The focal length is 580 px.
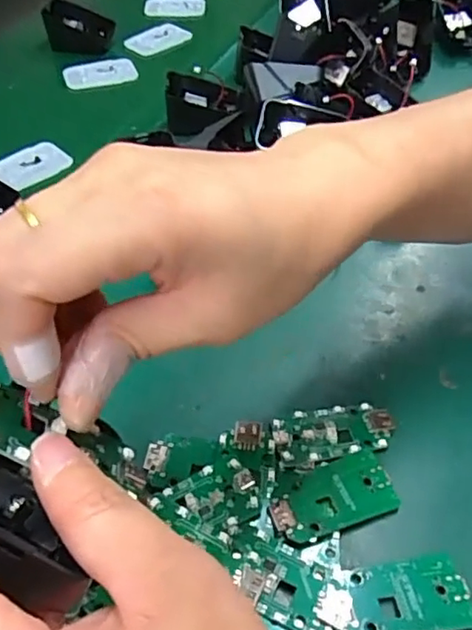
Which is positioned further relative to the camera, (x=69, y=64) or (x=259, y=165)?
(x=69, y=64)

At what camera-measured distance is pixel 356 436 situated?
30.9 centimetres

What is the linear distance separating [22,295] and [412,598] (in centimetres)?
21.6

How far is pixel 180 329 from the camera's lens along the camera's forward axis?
0.170 metres

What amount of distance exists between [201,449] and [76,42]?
0.483 meters

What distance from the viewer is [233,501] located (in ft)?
0.911

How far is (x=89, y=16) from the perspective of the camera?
1.993 ft

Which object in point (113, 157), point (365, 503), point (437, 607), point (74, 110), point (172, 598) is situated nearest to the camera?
point (172, 598)

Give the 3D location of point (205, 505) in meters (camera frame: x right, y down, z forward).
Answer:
(-0.015, 0.090, 0.278)

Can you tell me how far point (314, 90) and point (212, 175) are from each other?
14.42 inches

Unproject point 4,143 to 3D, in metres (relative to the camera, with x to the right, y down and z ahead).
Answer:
(-0.215, -0.160, 0.540)

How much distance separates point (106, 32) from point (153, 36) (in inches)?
1.93

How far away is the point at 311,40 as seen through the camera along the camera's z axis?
50.2 cm

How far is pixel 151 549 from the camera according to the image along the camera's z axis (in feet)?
0.450

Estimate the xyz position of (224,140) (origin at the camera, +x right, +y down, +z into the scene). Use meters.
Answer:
(-0.009, -0.137, 0.456)

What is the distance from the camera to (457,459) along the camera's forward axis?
0.303 m

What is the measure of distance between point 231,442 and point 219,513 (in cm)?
3.6

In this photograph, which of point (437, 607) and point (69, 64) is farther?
point (69, 64)

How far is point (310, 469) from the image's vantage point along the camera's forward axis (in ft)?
0.965

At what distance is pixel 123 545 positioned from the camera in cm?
13.7

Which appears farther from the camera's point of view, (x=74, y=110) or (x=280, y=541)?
(x=74, y=110)

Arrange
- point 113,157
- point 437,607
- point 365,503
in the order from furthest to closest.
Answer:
point 365,503 > point 437,607 > point 113,157

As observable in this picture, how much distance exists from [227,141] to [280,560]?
31.6cm
